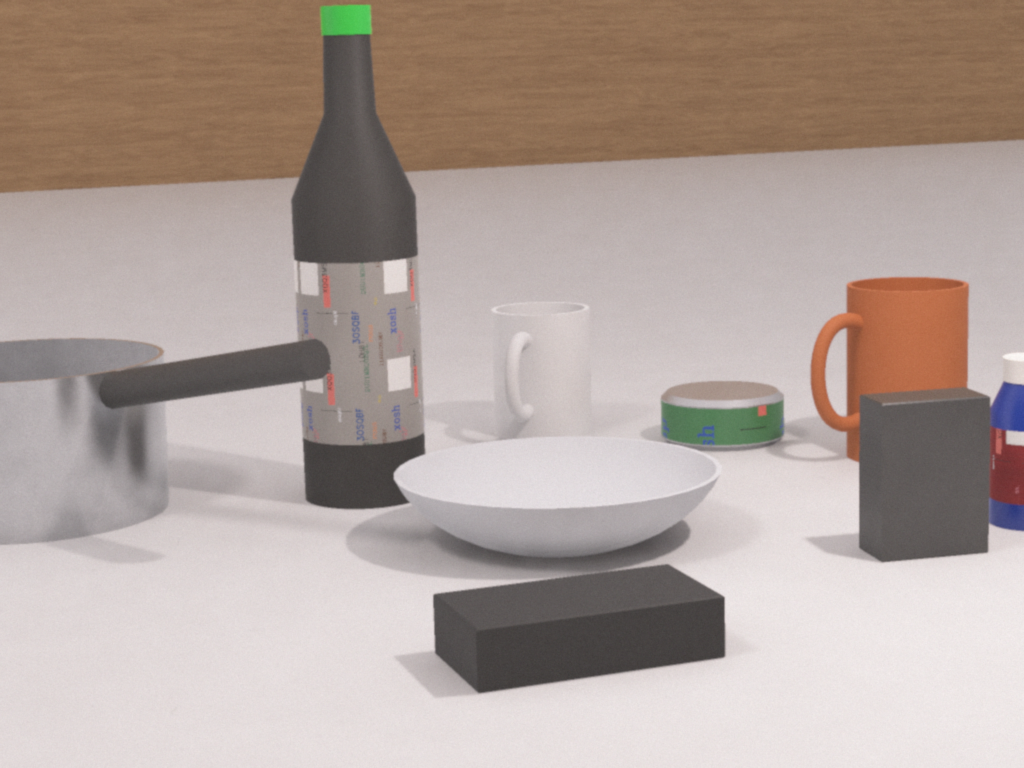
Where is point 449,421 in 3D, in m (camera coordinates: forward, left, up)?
(1.452, 0.047, -0.028)

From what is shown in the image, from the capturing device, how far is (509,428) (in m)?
1.38

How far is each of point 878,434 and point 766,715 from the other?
25.9cm

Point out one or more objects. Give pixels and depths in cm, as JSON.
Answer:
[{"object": "mug", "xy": [894, 344], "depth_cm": 124.2}, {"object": "box", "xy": [924, 473], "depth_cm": 102.9}]

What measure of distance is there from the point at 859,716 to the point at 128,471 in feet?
1.70

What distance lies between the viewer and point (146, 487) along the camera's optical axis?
3.839ft

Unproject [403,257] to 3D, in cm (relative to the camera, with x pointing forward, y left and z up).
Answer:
(117.3, 6.5, 7.6)

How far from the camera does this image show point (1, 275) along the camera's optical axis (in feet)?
8.22

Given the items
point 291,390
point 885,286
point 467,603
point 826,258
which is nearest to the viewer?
point 467,603

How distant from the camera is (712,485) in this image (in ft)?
3.50

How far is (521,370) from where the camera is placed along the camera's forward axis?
53.65 inches

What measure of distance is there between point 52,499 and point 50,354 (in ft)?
0.57

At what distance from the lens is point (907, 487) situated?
1.03 m

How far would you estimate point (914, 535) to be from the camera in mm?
1033

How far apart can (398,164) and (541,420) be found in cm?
26.0

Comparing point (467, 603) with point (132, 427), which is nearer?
point (467, 603)

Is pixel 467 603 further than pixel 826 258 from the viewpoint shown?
No

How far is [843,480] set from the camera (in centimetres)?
122.4
